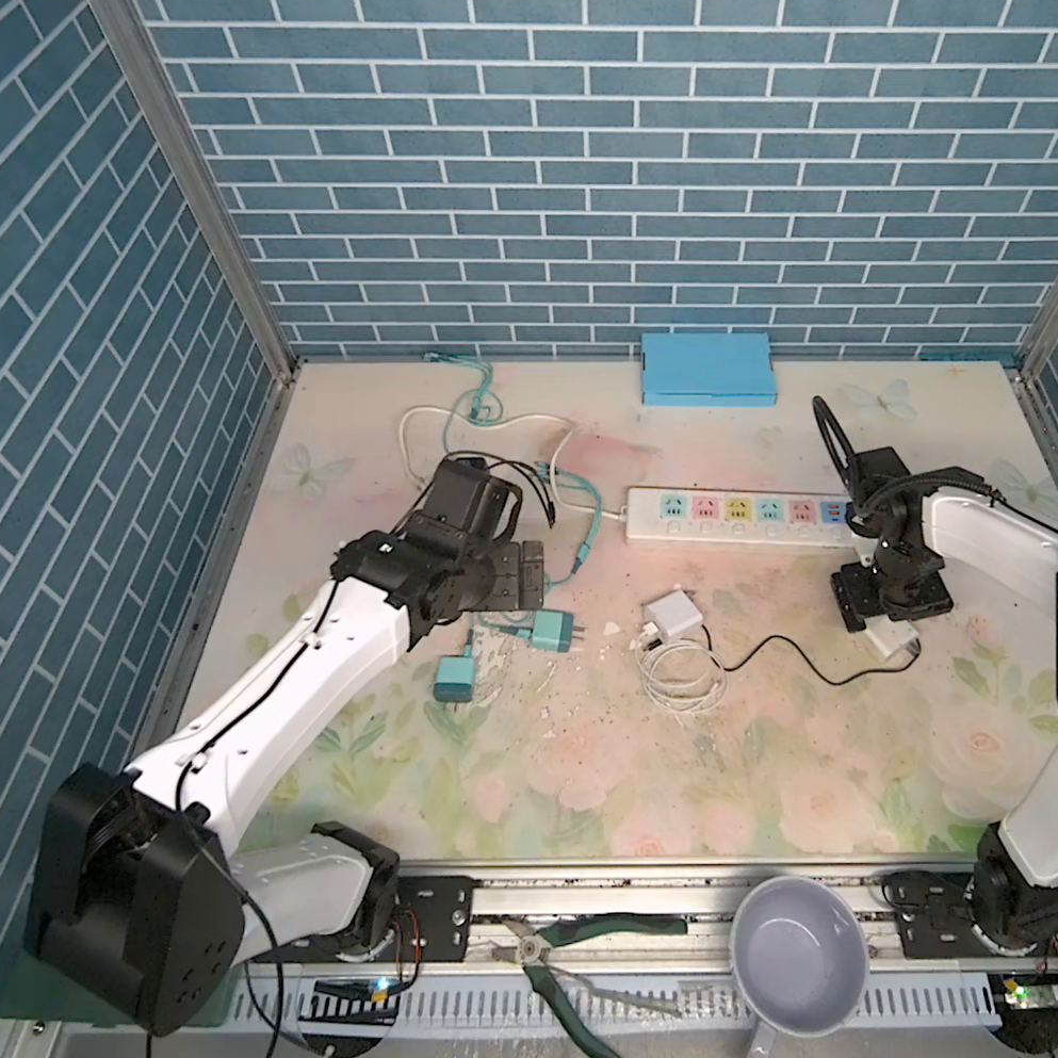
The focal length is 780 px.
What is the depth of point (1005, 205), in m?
1.069
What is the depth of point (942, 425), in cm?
117.6
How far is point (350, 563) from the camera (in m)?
0.572
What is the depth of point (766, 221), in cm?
108.5
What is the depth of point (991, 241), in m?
1.112
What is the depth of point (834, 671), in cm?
91.7
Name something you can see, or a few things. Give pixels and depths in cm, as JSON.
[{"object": "teal plug adapter with prongs", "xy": [554, 629], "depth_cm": 92.3}, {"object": "teal square charger", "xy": [454, 677], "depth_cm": 88.6}]
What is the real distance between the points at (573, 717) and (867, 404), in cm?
64.2
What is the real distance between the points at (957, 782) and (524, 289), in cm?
85.2
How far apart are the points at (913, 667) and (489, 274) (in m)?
0.775
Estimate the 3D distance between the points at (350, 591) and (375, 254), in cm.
69.9
